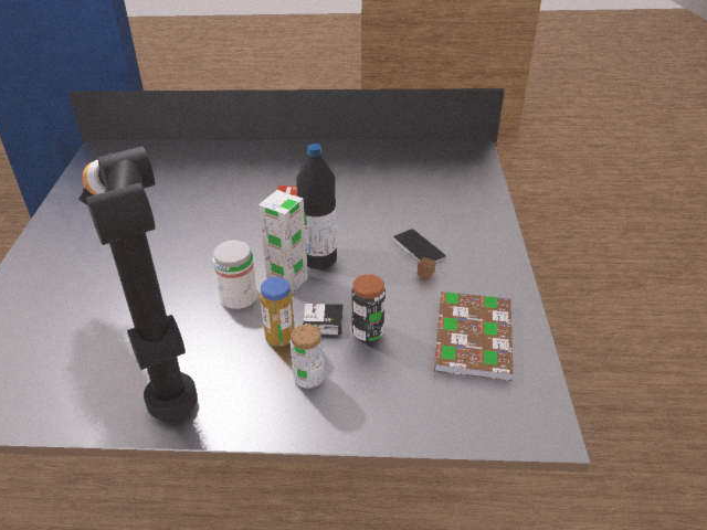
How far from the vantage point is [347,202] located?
5.992 feet

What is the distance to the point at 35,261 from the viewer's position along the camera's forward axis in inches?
64.08

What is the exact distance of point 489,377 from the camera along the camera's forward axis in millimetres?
1334

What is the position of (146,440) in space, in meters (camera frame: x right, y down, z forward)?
(-0.387, 0.327, 1.212)

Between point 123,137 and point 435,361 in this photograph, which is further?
point 123,137

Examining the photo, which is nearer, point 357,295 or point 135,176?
point 135,176

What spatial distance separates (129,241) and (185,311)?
49.4cm

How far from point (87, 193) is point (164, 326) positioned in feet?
1.206

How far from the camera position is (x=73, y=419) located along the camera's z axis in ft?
4.095

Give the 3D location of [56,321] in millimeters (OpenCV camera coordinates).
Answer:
(-670, 129, 1457)

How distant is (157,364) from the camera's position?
3.853 ft

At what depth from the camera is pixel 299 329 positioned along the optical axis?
1.261m

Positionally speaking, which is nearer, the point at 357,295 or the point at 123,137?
the point at 357,295

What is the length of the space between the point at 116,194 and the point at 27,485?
58.98 inches

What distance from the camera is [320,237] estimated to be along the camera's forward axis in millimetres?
1542

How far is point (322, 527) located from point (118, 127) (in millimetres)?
1397

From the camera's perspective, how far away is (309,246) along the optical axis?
1.562 metres

